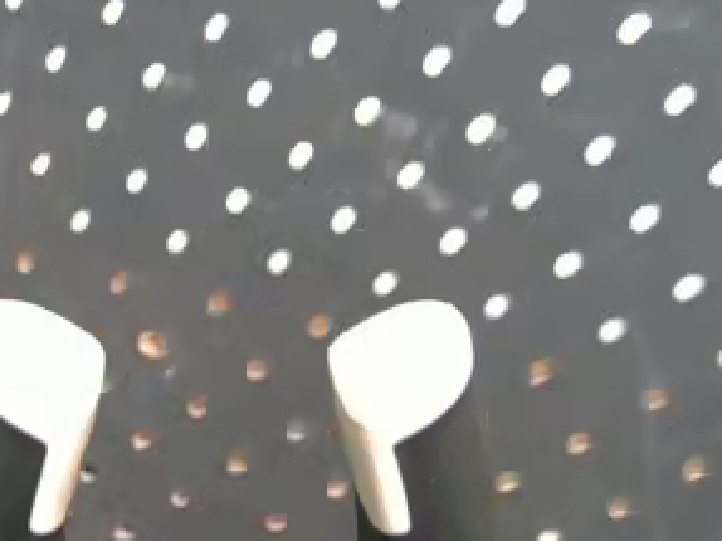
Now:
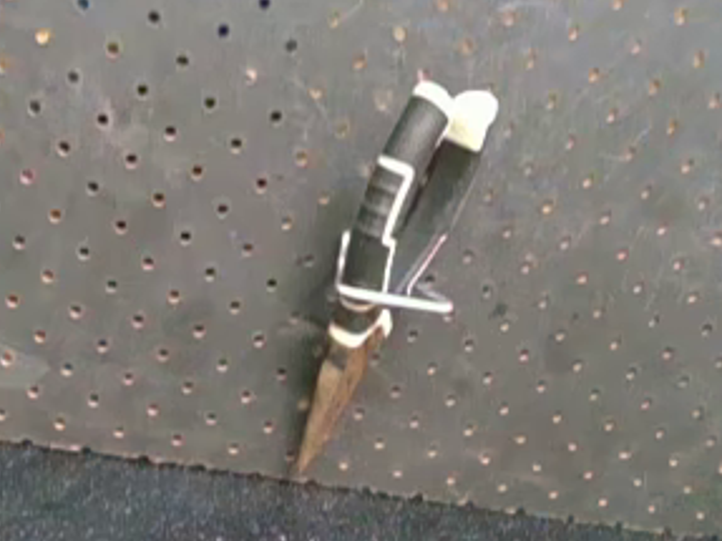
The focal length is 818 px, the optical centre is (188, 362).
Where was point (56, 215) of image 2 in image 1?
out of view
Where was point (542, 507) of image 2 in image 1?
out of view
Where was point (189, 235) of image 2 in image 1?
out of view
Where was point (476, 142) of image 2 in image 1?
out of view
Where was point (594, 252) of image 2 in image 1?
out of view
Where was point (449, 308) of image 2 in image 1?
out of view
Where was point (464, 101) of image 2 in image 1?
out of view
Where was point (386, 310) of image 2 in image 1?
out of view
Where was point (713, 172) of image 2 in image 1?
out of view
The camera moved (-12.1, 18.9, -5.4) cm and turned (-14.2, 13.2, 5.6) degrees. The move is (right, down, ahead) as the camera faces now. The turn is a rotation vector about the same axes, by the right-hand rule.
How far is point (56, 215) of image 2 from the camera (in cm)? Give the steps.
Match in image 1: out of view, so can't triangulate
Depth ≈ 33.3 cm
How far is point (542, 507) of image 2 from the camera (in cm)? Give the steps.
Match in image 1: out of view, so can't triangulate
Depth ≈ 38.3 cm
